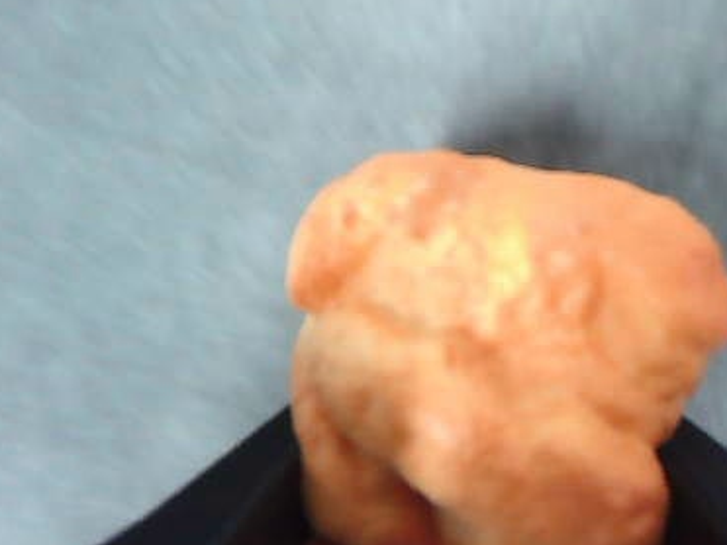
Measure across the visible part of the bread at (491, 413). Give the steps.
Actual size ≈ 4.2 cm
Endpoints: (293, 411), (679, 415)
Size in the image = √((679 - 293)² + (415 - 411)²) = 386 px
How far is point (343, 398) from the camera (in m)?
0.089
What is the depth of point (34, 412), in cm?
15.1
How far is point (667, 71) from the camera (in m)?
0.145
